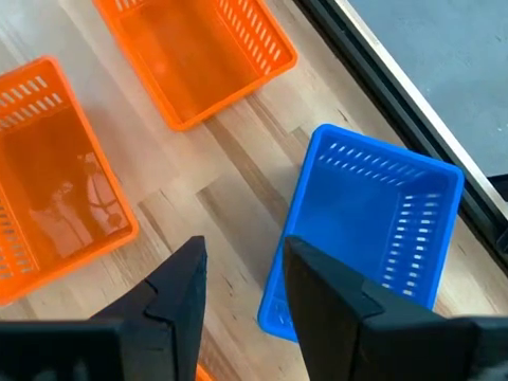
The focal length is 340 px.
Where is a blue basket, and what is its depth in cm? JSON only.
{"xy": [367, 233], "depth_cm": 30.1}
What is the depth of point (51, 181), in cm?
30.0
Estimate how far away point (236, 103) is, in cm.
31.6
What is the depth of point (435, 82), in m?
1.17
